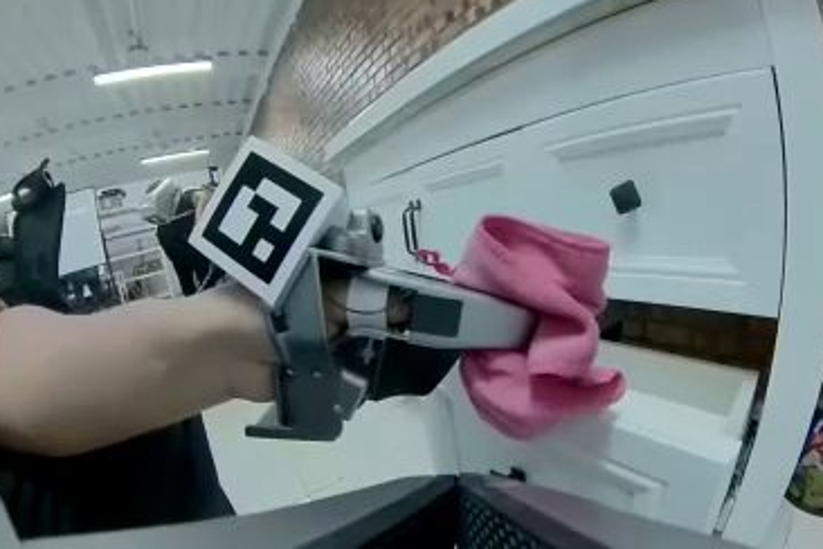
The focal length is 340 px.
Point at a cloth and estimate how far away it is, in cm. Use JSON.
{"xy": [552, 273], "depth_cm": 17.1}
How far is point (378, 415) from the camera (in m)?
1.073
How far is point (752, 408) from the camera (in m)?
0.283
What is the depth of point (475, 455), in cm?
32.0
